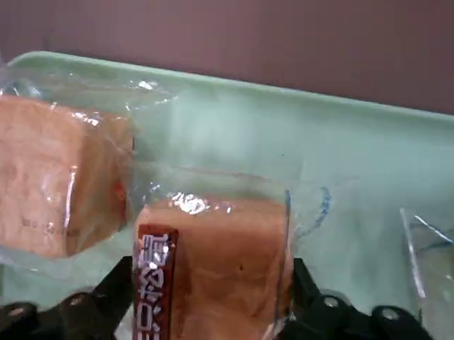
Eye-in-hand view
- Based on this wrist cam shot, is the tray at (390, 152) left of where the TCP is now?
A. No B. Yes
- A
